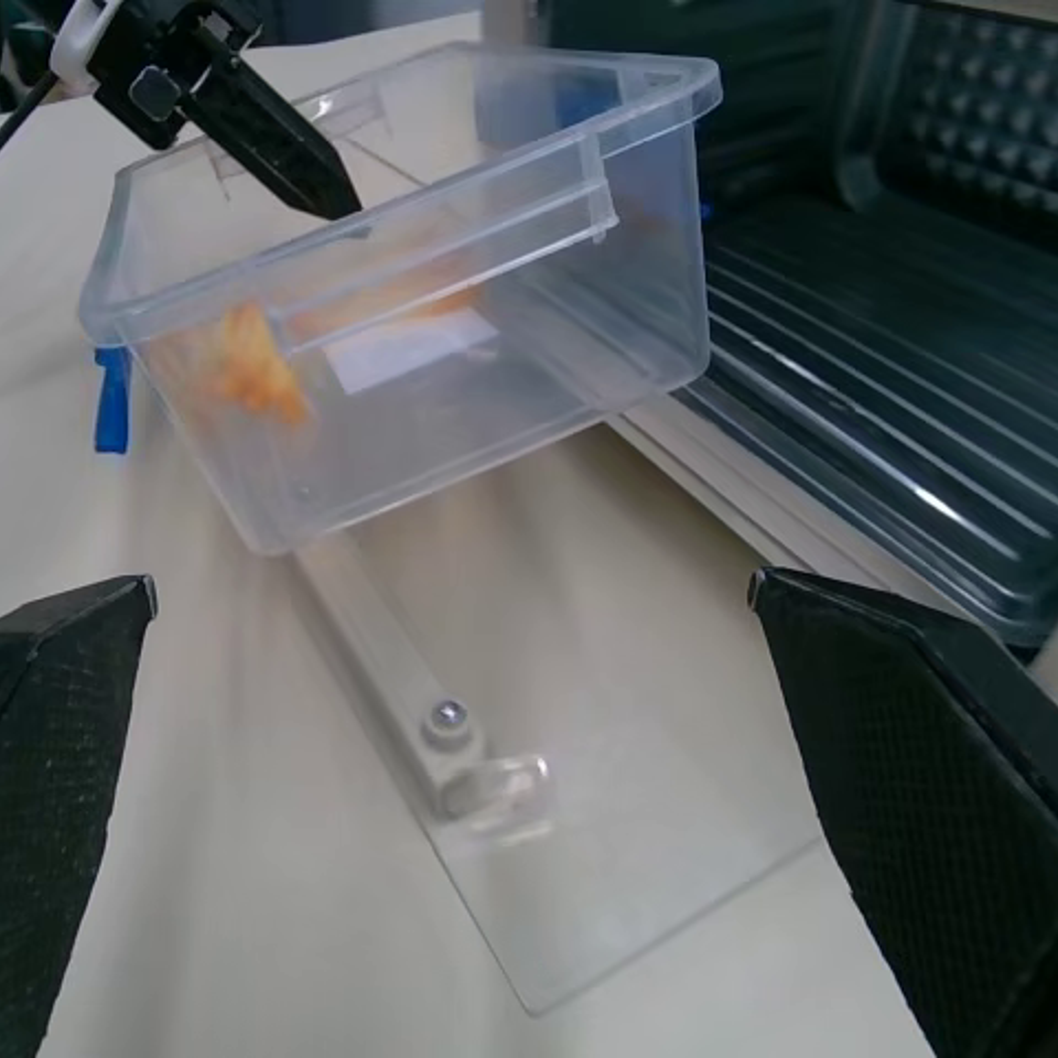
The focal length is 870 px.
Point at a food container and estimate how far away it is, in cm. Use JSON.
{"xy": [283, 380], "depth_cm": 22.5}
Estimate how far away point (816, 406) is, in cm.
29.2
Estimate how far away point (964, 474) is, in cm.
26.3
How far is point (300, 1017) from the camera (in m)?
0.196
